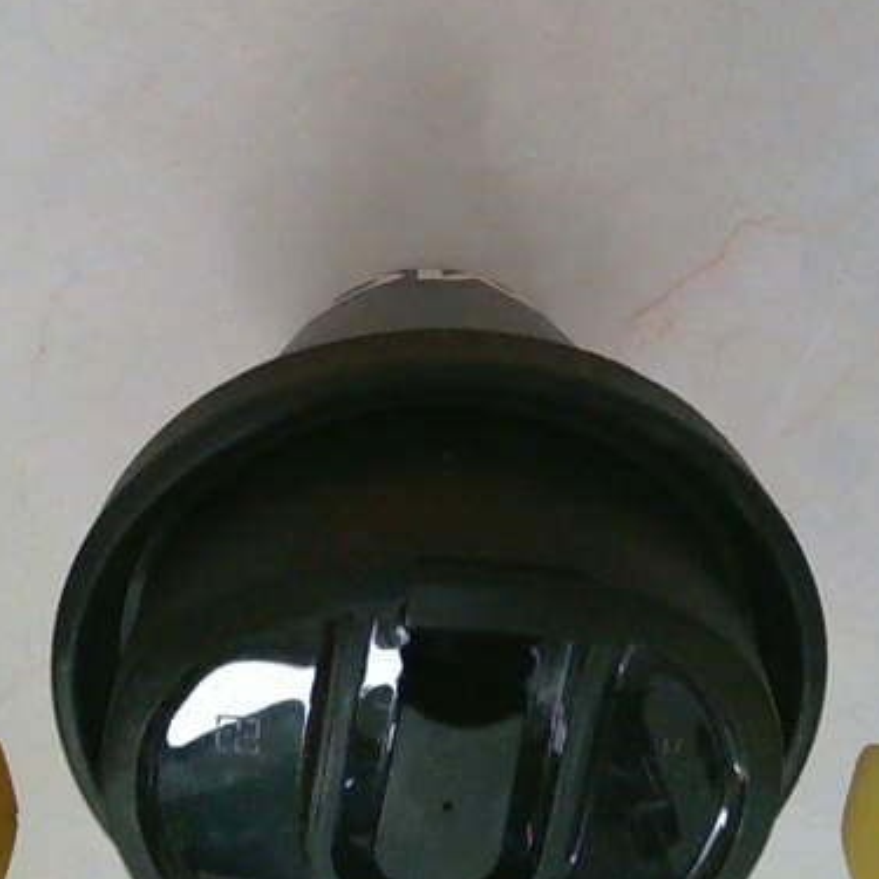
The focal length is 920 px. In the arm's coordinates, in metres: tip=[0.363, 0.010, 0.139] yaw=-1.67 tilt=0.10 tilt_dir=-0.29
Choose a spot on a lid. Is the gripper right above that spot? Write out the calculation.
Lid: pixel (437, 741)
Spot straight below the gripper: (433, 786)
Offset right in the image ~ 0.000 m
Offset up in the image ~ 0.008 m
Image right, in the arm's axes = (cos(yaw), sin(yaw)) = (cos(-1.67), sin(-1.67)) = (-0.099, -0.995)
Image up, in the arm's axes = (-sin(yaw), cos(yaw)) = (0.995, -0.099)
Move = offset right * image right + offset up * image up = 0.000 * (-0.099, -0.995) + 0.008 * (0.995, -0.099) = (0.008, -0.001) m
New position = tip + move = (0.363, 0.010) + (0.008, -0.001) = (0.371, 0.009) m
Distance to move = sqrt(0.008**2 + (-0.001)**2) = 0.008 m
Lined up (within 0.02 m)? 0.008 < 0.02, so yes
